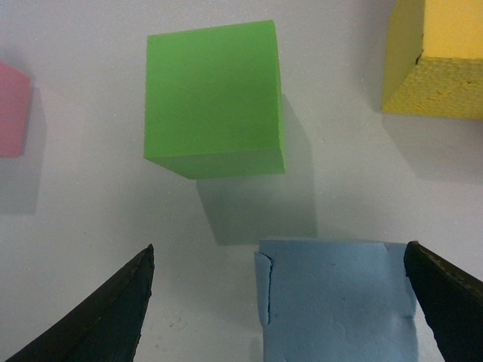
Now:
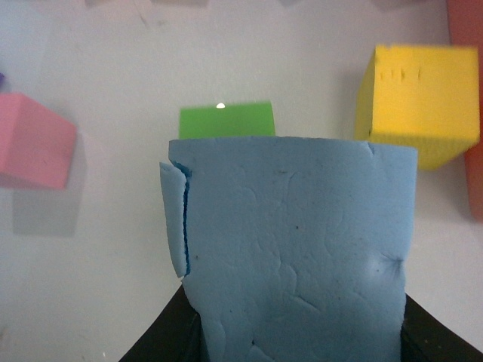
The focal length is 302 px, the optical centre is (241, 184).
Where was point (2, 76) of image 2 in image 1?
out of view
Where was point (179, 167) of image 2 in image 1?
moved
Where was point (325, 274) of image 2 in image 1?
moved
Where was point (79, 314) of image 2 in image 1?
[45, 306]
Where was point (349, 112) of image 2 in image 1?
[375, 47]
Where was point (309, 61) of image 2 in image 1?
out of view
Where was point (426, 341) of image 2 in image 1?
on the gripper
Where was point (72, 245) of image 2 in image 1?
[32, 224]
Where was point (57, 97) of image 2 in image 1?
[5, 41]
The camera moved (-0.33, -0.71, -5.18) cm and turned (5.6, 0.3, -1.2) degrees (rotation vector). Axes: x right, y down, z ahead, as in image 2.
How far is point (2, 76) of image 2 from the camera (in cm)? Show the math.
Match in image 1: out of view, so can't triangulate
Depth ≈ 31.1 cm
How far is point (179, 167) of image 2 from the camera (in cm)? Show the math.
Match in image 1: it moved, so can't triangulate
Depth ≈ 7.4 cm
